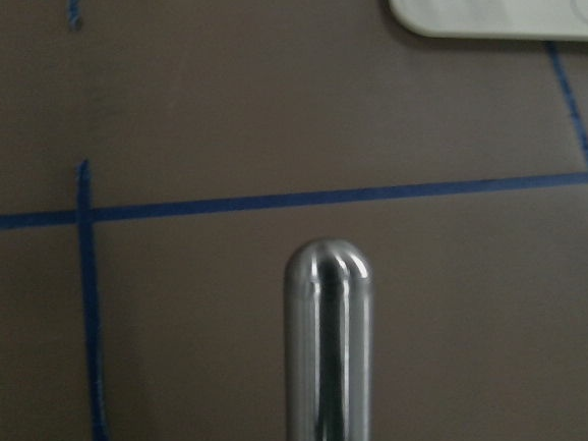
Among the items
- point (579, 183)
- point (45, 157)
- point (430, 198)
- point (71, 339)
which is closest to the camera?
point (71, 339)

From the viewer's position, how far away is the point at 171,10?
36.2 cm

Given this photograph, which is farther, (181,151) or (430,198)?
(430,198)

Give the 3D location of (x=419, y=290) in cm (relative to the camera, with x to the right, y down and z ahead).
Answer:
(9.1, 5.1, 34.3)

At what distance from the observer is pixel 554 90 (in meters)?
0.40

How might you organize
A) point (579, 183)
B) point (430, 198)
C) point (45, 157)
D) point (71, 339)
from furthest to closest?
point (579, 183) → point (430, 198) → point (45, 157) → point (71, 339)

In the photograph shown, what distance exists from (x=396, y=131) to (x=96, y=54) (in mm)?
229

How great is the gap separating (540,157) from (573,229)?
63mm

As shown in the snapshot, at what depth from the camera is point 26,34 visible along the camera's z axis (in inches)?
13.32

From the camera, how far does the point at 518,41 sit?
408 mm

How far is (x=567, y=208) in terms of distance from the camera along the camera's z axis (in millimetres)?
378

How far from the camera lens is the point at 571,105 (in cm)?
40.1

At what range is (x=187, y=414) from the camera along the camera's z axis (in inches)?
11.77

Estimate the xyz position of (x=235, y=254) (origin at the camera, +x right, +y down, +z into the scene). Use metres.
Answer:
(-0.040, 0.023, 0.327)

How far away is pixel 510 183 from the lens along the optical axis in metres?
0.38

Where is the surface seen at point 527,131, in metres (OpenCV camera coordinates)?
(0.191, -0.072, 0.388)

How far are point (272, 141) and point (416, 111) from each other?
0.12m

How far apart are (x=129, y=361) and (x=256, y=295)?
0.09 meters

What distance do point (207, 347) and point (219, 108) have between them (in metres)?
0.17

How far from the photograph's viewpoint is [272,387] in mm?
310

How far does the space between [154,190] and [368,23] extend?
0.718 feet

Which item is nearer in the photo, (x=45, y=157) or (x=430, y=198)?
(x=45, y=157)
